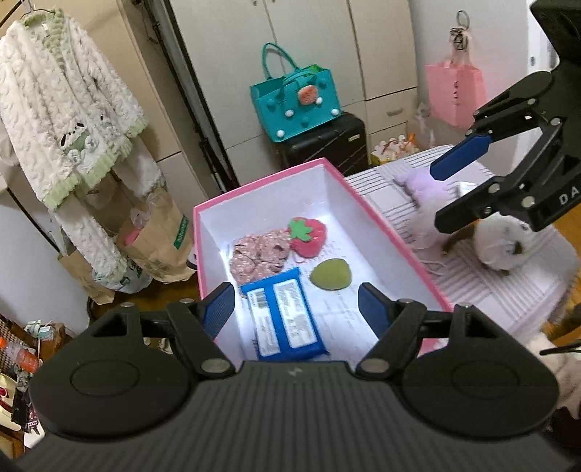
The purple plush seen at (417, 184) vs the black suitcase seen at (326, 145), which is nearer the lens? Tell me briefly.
the purple plush
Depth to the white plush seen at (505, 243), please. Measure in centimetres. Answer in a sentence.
It's 26.4 centimetres away.
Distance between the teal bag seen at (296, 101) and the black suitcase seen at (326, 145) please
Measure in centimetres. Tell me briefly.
Best guess: 19.9 centimetres.
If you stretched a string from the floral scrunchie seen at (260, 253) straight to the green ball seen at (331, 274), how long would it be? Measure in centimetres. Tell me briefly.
About 10.4 centimetres.
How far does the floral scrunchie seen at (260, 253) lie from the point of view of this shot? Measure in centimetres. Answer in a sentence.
I'd estimate 38.1 centimetres.
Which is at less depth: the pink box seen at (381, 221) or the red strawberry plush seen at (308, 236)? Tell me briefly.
The pink box, by the look of it.
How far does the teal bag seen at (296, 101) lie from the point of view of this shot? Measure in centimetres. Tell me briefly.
Somewhere near 88.1 centimetres.
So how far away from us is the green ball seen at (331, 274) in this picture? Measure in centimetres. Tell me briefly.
Looks like 36.0 centimetres.
